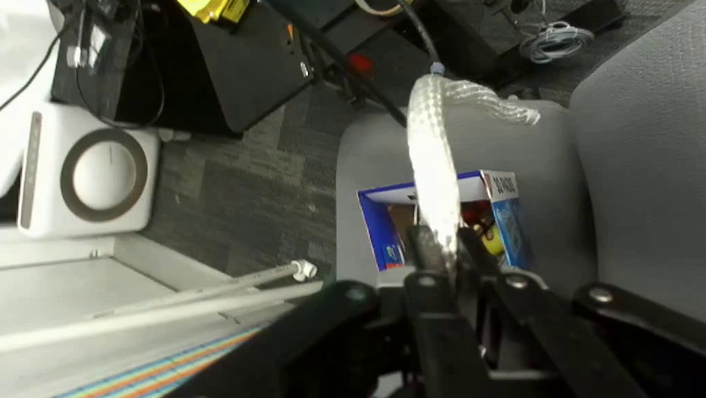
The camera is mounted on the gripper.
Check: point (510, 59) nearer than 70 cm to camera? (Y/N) N
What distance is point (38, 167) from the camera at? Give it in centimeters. Point (38, 167) lies at roughly 153.6 cm from the camera.
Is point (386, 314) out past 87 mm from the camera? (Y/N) Y
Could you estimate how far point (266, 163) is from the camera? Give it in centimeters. Seen from the camera, point (266, 163) lies at a depth of 169.8 cm.
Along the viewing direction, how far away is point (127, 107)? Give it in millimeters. From the lens, point (127, 107) is about 1339 mm away.
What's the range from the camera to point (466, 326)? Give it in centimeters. The camera is separated from point (466, 326) by 10.3 cm.
